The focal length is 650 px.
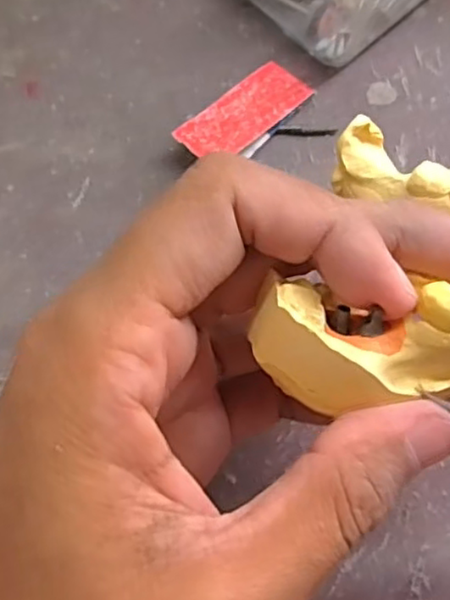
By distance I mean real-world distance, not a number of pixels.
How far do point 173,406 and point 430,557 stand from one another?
0.093 meters

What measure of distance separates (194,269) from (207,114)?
0.117 metres

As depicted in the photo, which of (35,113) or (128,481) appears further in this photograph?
(35,113)

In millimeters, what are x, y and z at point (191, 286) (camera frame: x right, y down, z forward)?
(-6, -3, 118)

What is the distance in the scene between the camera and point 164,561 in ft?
0.384

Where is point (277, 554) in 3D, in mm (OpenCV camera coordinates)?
(9, 44, 118)

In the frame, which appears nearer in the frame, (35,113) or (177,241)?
(177,241)

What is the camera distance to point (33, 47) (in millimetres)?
237

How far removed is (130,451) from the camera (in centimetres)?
11.6

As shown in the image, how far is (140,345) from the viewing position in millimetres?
114

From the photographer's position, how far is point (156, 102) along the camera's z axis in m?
0.231

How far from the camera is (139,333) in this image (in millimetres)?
114

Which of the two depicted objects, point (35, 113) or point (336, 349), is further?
point (35, 113)

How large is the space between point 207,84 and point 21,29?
7.2cm

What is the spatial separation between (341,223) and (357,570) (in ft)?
0.368

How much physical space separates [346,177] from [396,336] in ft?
0.177

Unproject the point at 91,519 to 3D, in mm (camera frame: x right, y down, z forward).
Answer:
(-22, 36, 112)

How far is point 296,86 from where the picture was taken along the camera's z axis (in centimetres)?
23.1

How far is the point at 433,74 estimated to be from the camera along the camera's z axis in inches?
9.35

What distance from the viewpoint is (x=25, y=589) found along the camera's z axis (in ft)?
0.371

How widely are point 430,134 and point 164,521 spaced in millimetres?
170
